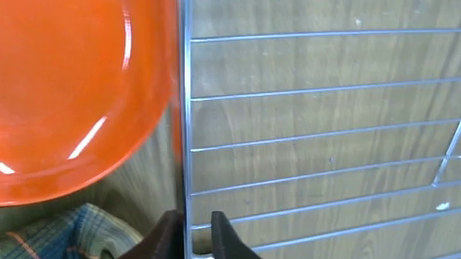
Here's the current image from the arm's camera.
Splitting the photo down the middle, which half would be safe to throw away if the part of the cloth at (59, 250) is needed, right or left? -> right
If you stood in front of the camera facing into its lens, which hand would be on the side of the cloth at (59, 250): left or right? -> right
